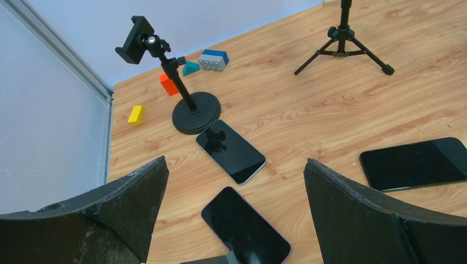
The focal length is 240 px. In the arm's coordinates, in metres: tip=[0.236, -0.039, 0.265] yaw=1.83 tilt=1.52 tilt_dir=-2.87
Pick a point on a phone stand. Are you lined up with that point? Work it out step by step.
Phone stand: pixel (196, 110)
Spot straight below the gripper: (280, 243)
Error right in the picture ≈ -0.153 m
Error up in the picture ≈ 0.273 m
Picture right, in the arm's axes = (cos(yaw), sin(yaw)) = (cos(1.83), sin(1.83)) = (-0.256, 0.967)
Picture up, in the arm's axes = (-sin(yaw), cos(yaw)) = (-0.967, -0.256)
Move = error right · picture right + error up · picture up = -0.153 · (-0.256, 0.967) + 0.273 · (-0.967, -0.256) = (-0.225, -0.218) m
Goal = tip + move = (0.236, -0.039) + (-0.225, -0.218) = (0.011, -0.257) m
Distance to move = √((-0.225)² + (-0.218)²) = 0.313 m
Lined up (within 0.02 m)? 0.313 ≥ 0.02, so no
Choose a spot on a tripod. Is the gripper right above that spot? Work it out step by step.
Tripod: pixel (341, 34)
Spot straight below the gripper: (280, 243)
Error right in the picture ≈ 0.164 m
Error up in the picture ≈ 0.365 m
Picture right, in the arm's axes = (cos(yaw), sin(yaw)) = (cos(1.83), sin(1.83)) = (-0.256, 0.967)
Picture up, in the arm's axes = (-sin(yaw), cos(yaw)) = (-0.967, -0.256)
Move = error right · picture right + error up · picture up = 0.164 · (-0.256, 0.967) + 0.365 · (-0.967, -0.256) = (-0.395, 0.065) m
Goal = tip + move = (0.236, -0.039) + (-0.395, 0.065) = (-0.159, 0.026) m
Distance to move = √((-0.395)² + 0.065²) = 0.400 m
Lined up (within 0.02 m)? 0.400 ≥ 0.02, so no
